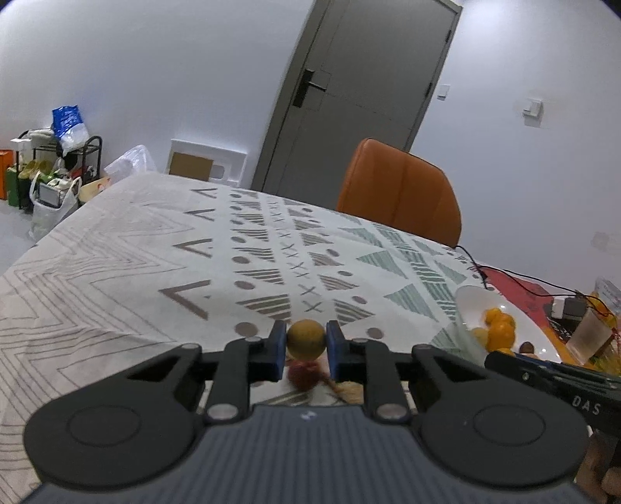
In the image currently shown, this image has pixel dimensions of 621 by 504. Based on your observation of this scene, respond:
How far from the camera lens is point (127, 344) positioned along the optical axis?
167 mm

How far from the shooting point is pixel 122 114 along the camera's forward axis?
129.2 centimetres

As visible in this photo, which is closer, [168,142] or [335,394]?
[335,394]

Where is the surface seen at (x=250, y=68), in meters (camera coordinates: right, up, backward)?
(-0.317, 1.059, -1.329)

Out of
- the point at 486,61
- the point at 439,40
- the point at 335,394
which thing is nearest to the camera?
the point at 335,394

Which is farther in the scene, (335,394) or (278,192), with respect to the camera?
(278,192)

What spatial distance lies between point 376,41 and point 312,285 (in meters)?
1.732

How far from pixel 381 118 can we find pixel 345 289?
162.9cm

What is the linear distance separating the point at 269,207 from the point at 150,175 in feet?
0.726

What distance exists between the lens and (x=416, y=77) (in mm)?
1482

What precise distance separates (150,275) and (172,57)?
1.618 metres

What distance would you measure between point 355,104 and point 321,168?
45.5 cm

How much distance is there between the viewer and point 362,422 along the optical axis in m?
0.055

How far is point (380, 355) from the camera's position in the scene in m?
0.092

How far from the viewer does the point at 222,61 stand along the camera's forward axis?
127.6 centimetres

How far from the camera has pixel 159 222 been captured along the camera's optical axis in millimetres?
315

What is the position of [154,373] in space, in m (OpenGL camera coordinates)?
(-0.049, -0.037, -0.078)

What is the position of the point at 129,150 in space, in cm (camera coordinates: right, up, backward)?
(-108.3, 65.6, -141.4)

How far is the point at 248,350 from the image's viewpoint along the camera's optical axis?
9.5 cm

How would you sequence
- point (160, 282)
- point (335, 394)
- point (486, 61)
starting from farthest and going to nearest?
1. point (486, 61)
2. point (160, 282)
3. point (335, 394)

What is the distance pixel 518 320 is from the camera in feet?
1.160

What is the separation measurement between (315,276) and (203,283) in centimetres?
12.5
